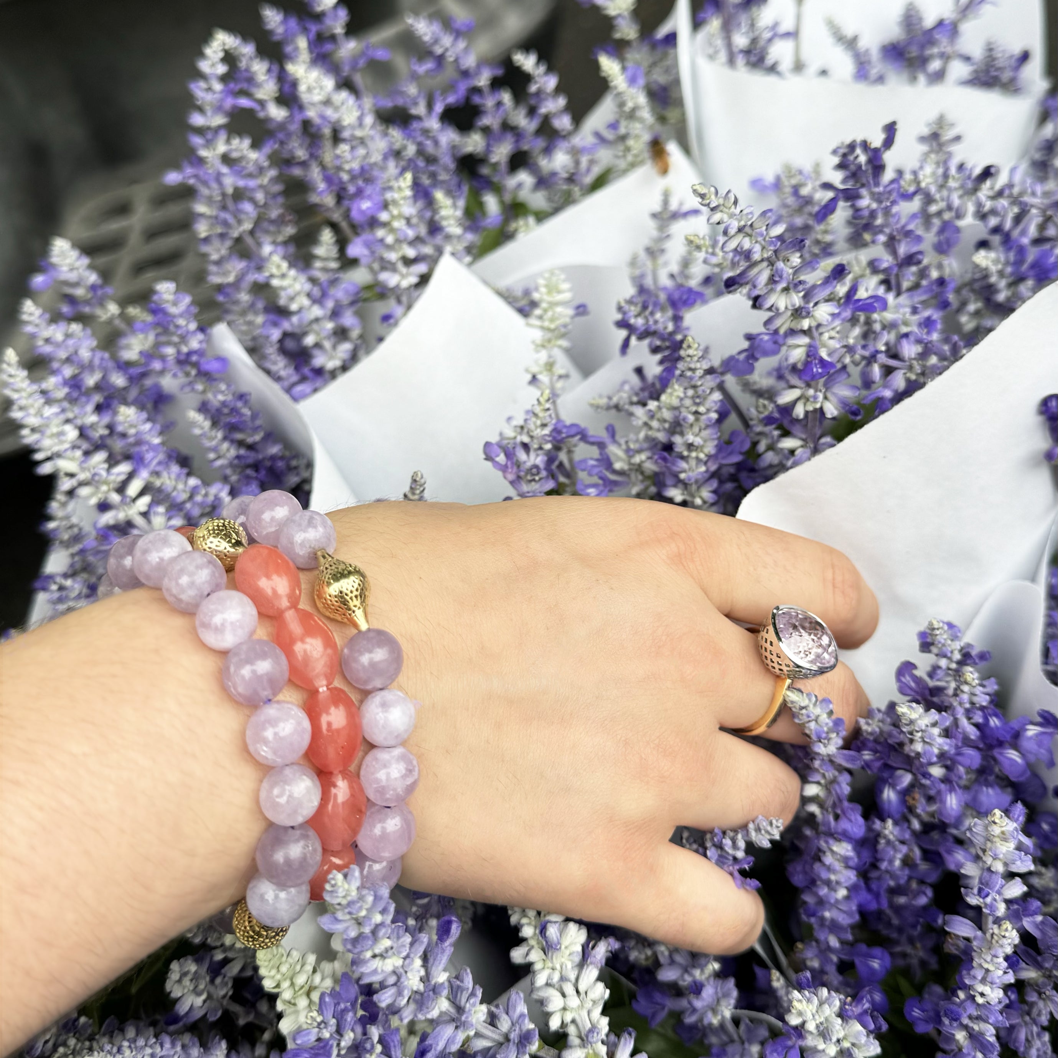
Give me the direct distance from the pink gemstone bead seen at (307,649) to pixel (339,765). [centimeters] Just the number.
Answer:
1.9
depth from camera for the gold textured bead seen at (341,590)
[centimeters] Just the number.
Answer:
22.4
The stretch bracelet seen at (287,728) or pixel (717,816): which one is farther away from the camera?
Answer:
pixel (717,816)
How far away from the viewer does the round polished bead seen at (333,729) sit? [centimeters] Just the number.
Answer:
21.8
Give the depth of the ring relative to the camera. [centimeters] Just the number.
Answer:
24.8
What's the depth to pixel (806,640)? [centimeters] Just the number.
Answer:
24.9
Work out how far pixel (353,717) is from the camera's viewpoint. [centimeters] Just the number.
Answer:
22.1
